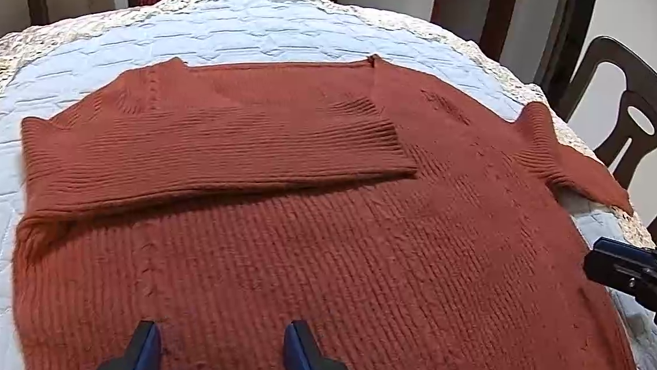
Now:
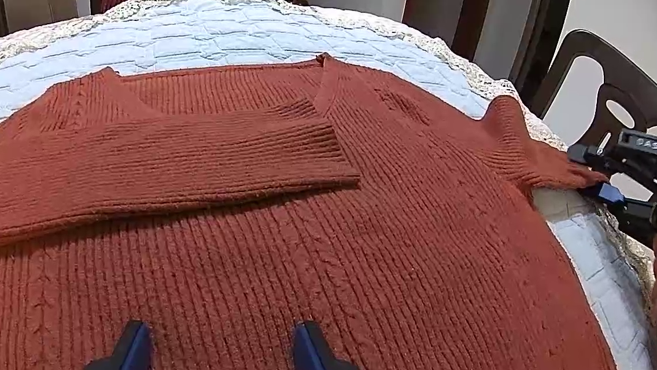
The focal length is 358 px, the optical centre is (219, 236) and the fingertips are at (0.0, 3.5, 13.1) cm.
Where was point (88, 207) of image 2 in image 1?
[189, 182]
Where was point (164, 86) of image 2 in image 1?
[232, 78]
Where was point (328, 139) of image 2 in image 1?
[389, 134]
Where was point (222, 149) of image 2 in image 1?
[300, 138]
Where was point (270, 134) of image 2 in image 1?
[339, 127]
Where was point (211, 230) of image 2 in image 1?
[300, 208]
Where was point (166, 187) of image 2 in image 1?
[257, 169]
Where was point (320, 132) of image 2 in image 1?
[381, 128]
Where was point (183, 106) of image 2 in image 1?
[254, 98]
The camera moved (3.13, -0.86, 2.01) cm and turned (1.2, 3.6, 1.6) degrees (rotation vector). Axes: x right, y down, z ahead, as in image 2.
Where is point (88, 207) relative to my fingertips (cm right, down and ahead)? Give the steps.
In image 1: (189, 182)
Lens distortion: too large to triangulate
Depth ≈ 14.8 cm
Right of the camera ≈ -5.7 cm
Down from the camera ≈ -1.3 cm
From the fingertips = (right, down, depth) - fingertips = (-5.7, -1.3, 14.8) - (0.0, 3.5, 13.1) = (-5.7, -4.8, 1.7) cm
Between the fingers? no
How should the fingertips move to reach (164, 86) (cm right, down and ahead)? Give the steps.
In image 1: (232, 78)
Lens distortion: too large to triangulate
Depth ≈ 24.5 cm
Right of the camera ≈ -4.1 cm
Down from the camera ≈ -11.1 cm
From the fingertips = (right, down, depth) - fingertips = (-4.1, -11.1, 24.5) - (0.0, 3.5, 13.1) = (-4.1, -14.6, 11.4) cm
Between the fingers? no
